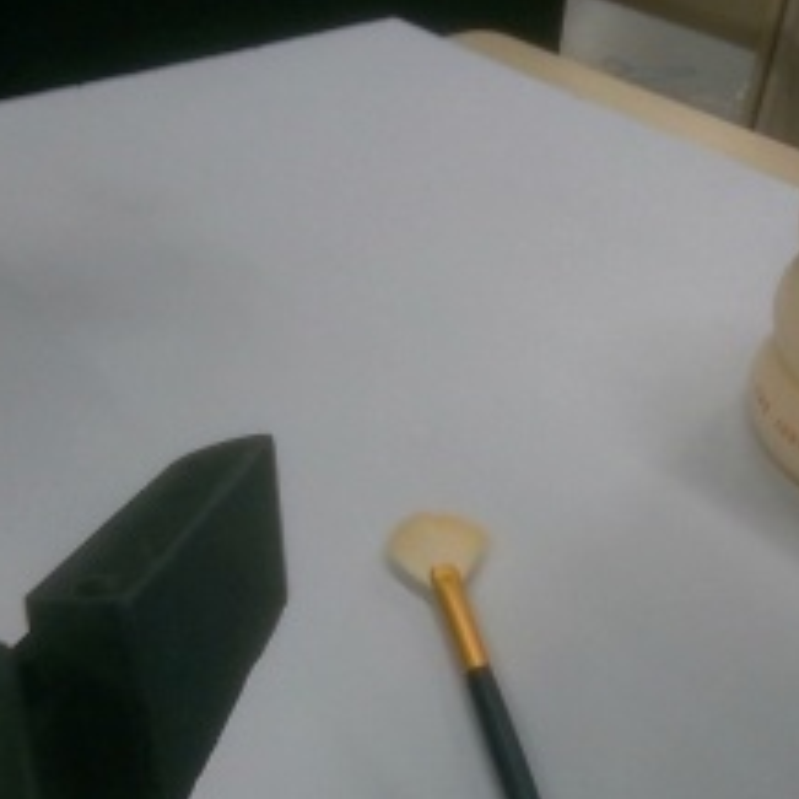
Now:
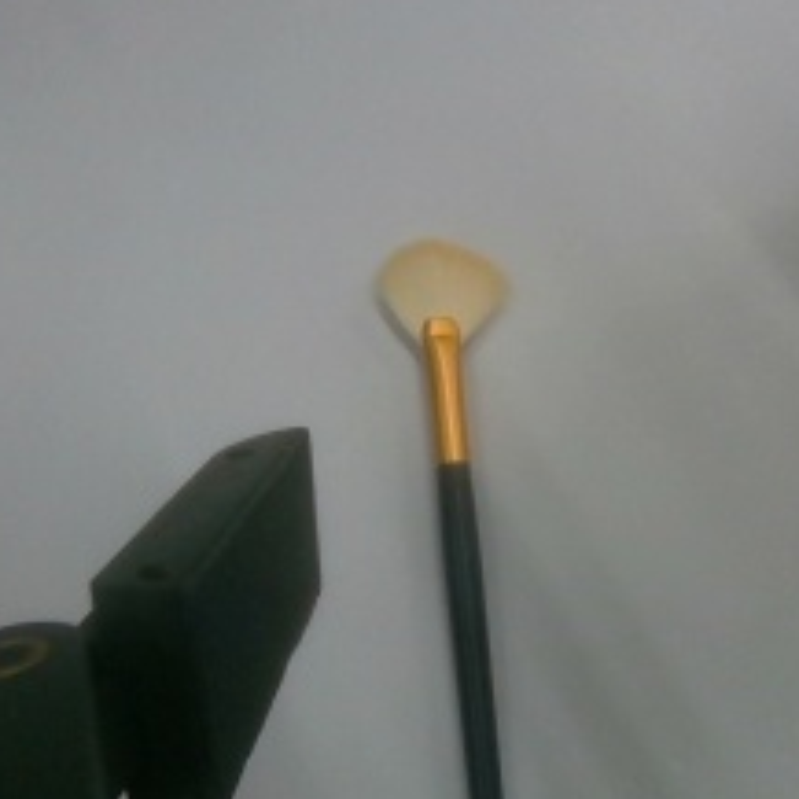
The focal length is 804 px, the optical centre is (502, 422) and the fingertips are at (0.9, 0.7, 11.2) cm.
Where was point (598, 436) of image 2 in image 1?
[588, 630]
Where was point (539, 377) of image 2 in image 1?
[529, 596]
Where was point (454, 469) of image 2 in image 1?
[479, 672]
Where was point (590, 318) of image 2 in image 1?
[558, 547]
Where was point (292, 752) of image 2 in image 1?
out of view
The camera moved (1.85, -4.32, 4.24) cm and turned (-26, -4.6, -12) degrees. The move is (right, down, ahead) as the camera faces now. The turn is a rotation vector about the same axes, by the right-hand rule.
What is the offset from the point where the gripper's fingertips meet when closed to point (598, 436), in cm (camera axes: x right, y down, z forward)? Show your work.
Same point in image 1: (588, 630)
Lens distortion: small
With the camera's turn undone = (588, 630) rotated by (26, 4.6, 12) degrees = (646, 282)
Disparity in y = 282 - 436 = -154 px
Pixels from centre = 282 - 422 = -140 px
Depth = (focal length * move down - pixels from centre * move ahead) / disparity = (804 * (-4.32) - (-140) * 4.24) / (-154) = (-3473.28 - (-593.6)) / (-154) = -2879.68 / (-154) = 18.7 cm
Right of the camera = (x - centre x) * depth / focal length = (598 - 502) * 18.7 / 804 = 2.2 cm
Down from the camera = (y - centre y) * depth / focal length = (436 - 422) * 18.7 / 804 = 0.3 cm
From the fingertips = (right, down, depth) - fingertips = (2.2, 0.3, 18.7) - (0.9, 0.7, 11.2) = (1.3, -0.4, 7.5) cm
Between the fingers? no
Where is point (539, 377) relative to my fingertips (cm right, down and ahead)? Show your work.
Same point in image 1: (529, 596)
Lens distortion: small
With the camera's turn undone = (529, 596) rotated by (26, 4.6, 12) degrees = (597, 236)
Disparity in y = 236 - 377 = -141 px
Pixels from centre = 236 - 422 = -186 px
Depth = (focal length * move down - pixels from centre * move ahead) / disparity = (804 * (-4.32) - (-186) * 4.24) / (-141) = (-3473.28 - (-788.64)) / (-141) = -2684.64 / (-141) = 19.0 cm
Right of the camera = (x - centre x) * depth / focal length = (539 - 502) * 19.0 / 804 = 0.9 cm
Down from the camera = (y - centre y) * depth / focal length = (377 - 422) * 19.0 / 804 = -1.1 cm
From the fingertips = (right, down, depth) - fingertips = (0.9, -1.1, 19.0) - (0.9, 0.7, 11.2) = (0.0, -1.8, 7.8) cm
Between the fingers? no
